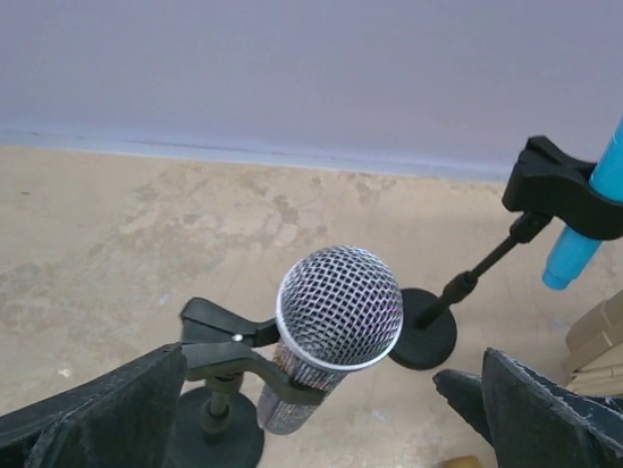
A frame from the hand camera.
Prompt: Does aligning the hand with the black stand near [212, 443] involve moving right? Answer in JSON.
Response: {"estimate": false}

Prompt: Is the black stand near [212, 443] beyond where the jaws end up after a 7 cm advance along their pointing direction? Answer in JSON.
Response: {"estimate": true}

